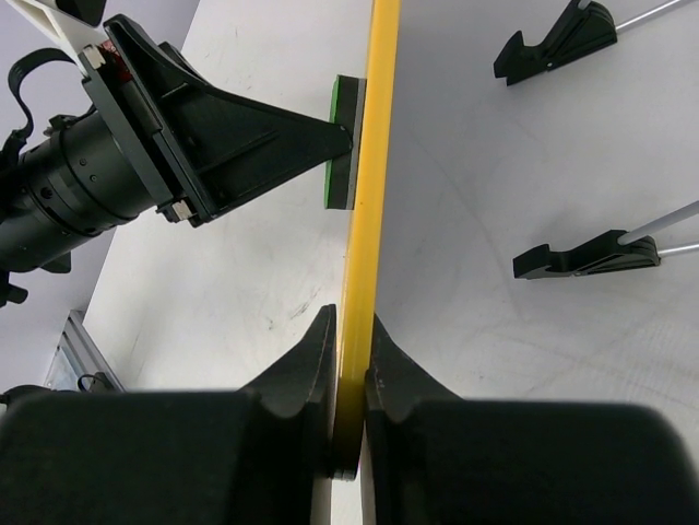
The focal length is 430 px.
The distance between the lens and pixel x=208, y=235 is 21 inches.
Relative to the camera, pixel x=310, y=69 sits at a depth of 19 inches.
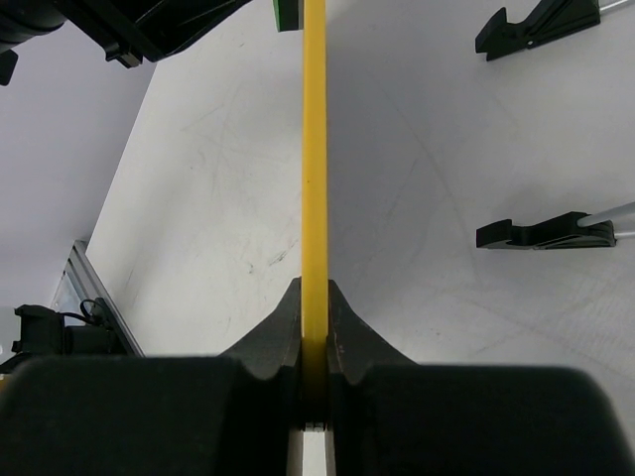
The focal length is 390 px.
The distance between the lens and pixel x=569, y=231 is 8 inches.
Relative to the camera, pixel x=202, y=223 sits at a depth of 20 inches.
